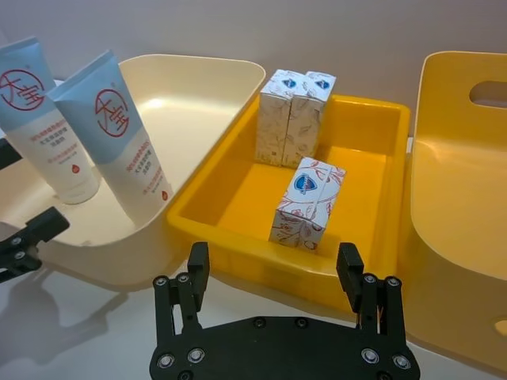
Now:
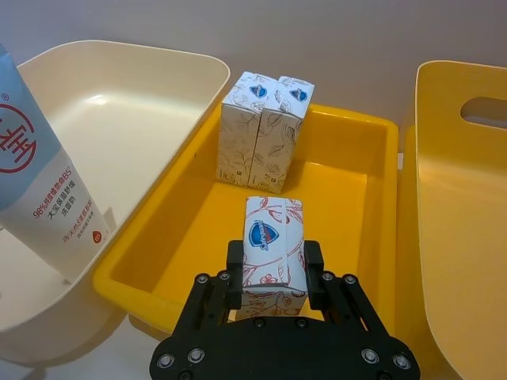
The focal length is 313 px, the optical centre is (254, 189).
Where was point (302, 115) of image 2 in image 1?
[325, 99]
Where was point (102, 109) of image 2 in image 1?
[158, 111]
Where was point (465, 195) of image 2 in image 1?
[478, 170]
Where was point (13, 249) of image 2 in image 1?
[98, 213]
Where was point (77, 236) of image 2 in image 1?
[152, 191]
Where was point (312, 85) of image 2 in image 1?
[334, 77]
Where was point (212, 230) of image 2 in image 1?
[252, 199]
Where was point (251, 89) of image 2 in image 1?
[283, 81]
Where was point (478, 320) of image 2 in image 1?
[483, 269]
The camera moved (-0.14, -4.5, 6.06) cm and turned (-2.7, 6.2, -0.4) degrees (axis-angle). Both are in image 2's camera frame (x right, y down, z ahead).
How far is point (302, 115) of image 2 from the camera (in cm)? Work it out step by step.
Match in image 1: (325, 99)
Lens distortion: small
Without the rotation = (325, 99) rotated by (2.7, -6.2, 0.4) degrees = (292, 85)
Disparity in y = 85 - 115 = -30 px
Pixels from centre = 85 - 189 = -104 px
Depth = (focal length * move down - pixels from centre * move ahead) / disparity = (313 * (-4.5) - (-104) * 6.06) / (-30) = (-1408.5 - (-630.24)) / (-30) = -778.26 / (-30) = 25.9 cm
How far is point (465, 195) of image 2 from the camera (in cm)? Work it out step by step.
Match in image 1: (478, 170)
Lens distortion: small
Without the rotation = (478, 170) rotated by (2.7, -6.2, 0.4) degrees = (431, 158)
Disparity in y = 158 - 195 = -37 px
Pixels from centre = 158 - 189 = -31 px
Depth = (focal length * move down - pixels from centre * move ahead) / disparity = (313 * (-4.5) - (-31) * 6.06) / (-37) = (-1408.5 - (-187.86)) / (-37) = -1220.64 / (-37) = 33.0 cm
